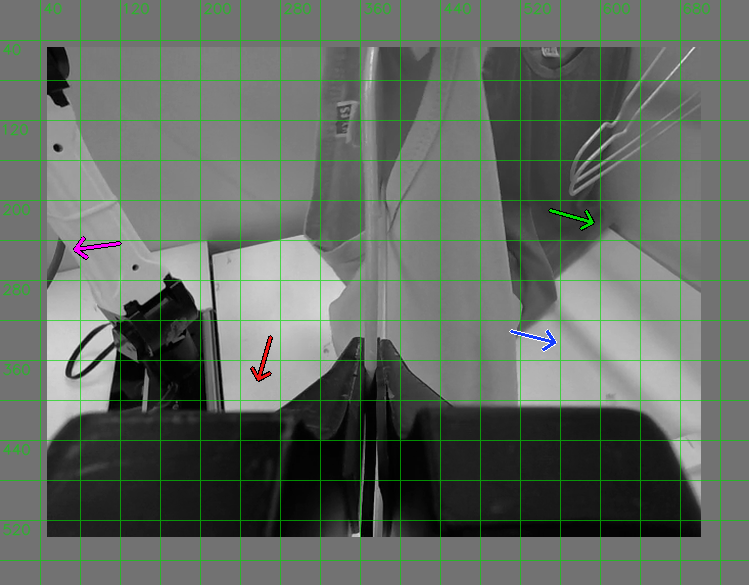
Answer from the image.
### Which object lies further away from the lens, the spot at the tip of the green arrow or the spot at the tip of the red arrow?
The spot at the tip of the green arrow.

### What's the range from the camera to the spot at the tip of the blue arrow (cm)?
54.5 centimeters.

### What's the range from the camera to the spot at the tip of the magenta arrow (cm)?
36.9 centimeters.

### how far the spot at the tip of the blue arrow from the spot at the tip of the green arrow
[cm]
30.6 centimeters.

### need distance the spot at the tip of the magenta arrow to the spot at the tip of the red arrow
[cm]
24.8 centimeters.

